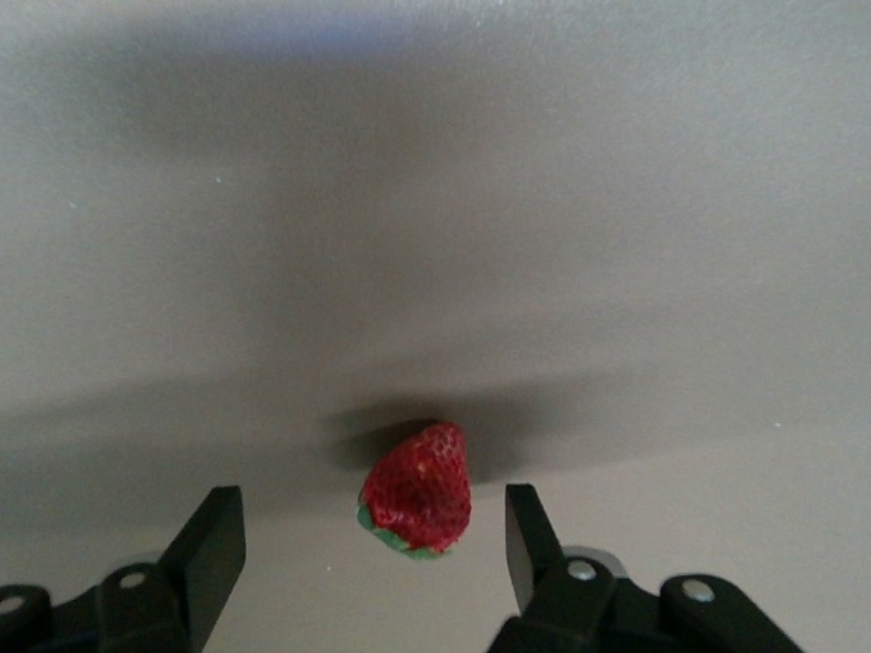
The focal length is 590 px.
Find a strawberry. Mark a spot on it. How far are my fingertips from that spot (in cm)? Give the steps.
Where the fingertips would meet: at (374, 509), depth ≈ 16.4 cm
Strawberry: at (414, 498), depth ≈ 15.8 cm
Ahead = object depth − fingertip depth = 15.8 − 16.4 = -0.6 cm
Right of the fingertips ≈ 1.1 cm
Down from the fingertips ≈ -0.5 cm
Straight-line distance = √(ahead² + right² + down²) = √((-0.6)² + 1.1² + (-0.5)²) = 1.3 cm
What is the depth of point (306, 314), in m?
0.16
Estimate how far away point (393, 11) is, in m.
0.13
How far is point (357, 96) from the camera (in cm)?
13.5
